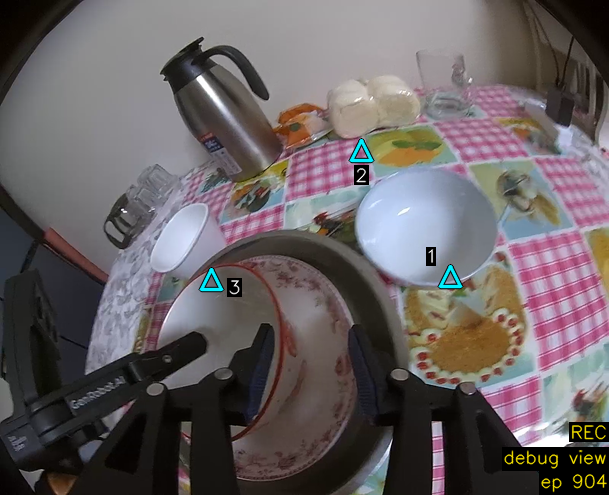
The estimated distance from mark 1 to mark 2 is 235 millimetres.
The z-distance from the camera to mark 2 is 303 millimetres.
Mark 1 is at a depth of 152 millimetres.
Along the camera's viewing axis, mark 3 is 154 millimetres out.
